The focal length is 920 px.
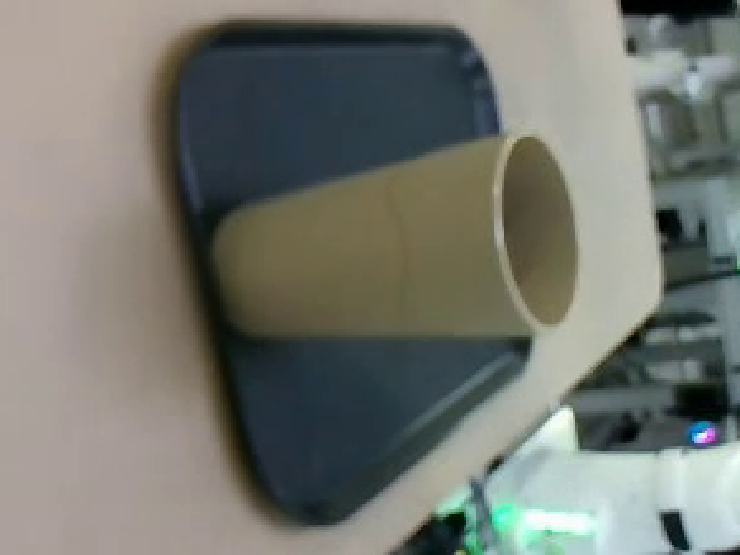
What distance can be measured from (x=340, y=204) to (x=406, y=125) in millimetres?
223

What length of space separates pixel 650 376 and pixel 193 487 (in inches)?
95.93

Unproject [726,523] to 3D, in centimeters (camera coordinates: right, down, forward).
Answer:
(35.4, 25.1, 86.2)

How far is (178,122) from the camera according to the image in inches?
16.63

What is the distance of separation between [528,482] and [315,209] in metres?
0.669

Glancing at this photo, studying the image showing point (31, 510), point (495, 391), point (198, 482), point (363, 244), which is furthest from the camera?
point (495, 391)

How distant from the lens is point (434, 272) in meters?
0.361

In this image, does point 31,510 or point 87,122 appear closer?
point 31,510

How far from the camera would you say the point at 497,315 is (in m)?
0.359

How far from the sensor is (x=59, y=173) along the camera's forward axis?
37.2 cm

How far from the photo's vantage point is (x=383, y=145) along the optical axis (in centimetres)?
57.8

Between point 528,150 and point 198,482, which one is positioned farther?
point 198,482

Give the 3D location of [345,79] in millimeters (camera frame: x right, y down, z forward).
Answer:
(-16, -118, 548)

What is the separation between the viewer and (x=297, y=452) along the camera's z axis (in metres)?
0.478

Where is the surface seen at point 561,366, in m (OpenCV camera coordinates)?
(0.161, 0.075, 0.769)

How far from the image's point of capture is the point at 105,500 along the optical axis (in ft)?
1.225

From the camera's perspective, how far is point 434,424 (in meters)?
0.588

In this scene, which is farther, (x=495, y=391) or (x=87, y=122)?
(x=495, y=391)

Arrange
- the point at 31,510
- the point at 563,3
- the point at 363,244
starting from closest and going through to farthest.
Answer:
the point at 31,510 → the point at 363,244 → the point at 563,3

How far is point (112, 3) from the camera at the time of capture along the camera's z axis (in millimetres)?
401

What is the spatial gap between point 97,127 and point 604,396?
2.413 m

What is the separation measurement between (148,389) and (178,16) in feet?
0.585

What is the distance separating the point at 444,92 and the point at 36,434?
0.398 metres
